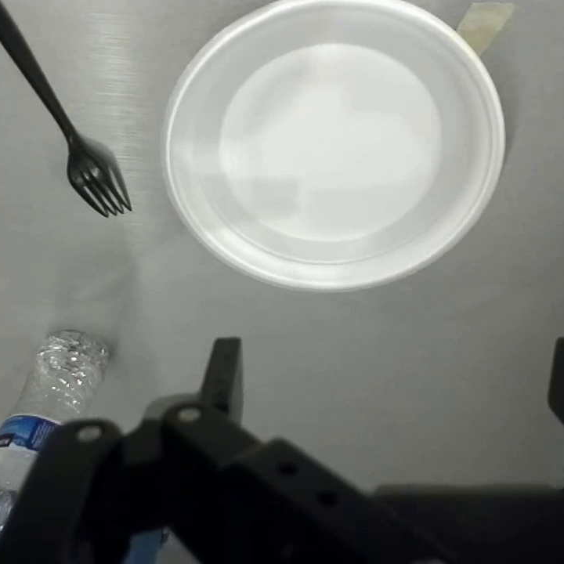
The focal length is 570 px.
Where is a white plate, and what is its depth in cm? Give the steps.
Pixel: (334, 131)
Edge pixels: (164, 145), (504, 145)
Span in the image = 504 - 164 = 340 px
True span ≈ 21.8 cm
Distance from the camera = focal length * true span / span in the image = 570 * 21.8 / 340 = 36.5 cm
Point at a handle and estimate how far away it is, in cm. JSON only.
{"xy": [34, 75], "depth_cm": 37.6}
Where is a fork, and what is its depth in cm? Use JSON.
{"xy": [94, 171], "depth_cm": 41.3}
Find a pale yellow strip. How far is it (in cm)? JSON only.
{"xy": [480, 34], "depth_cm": 34.5}
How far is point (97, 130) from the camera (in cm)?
40.0
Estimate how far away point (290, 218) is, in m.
0.436
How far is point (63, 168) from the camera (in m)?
0.422
